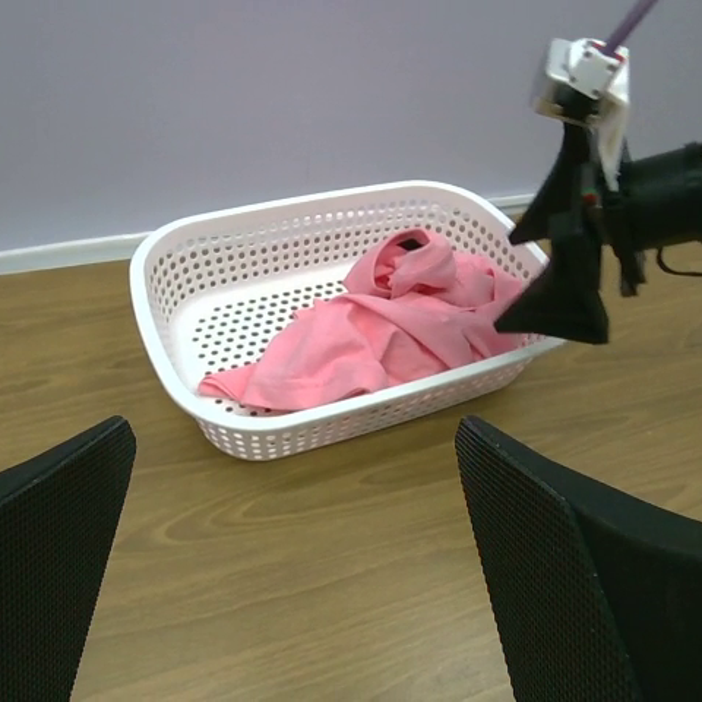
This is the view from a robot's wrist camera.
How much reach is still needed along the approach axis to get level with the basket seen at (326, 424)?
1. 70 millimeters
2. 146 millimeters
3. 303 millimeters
2. 146 millimeters
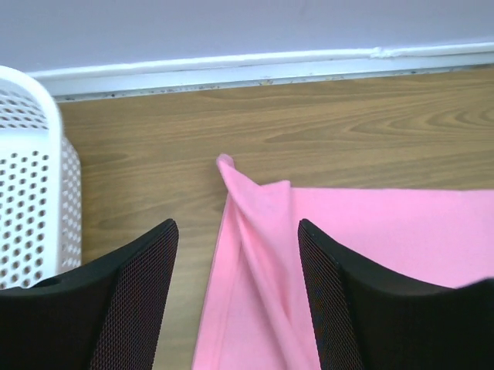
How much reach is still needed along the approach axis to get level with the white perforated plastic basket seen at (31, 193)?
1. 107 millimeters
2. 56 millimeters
1. 107 millimeters
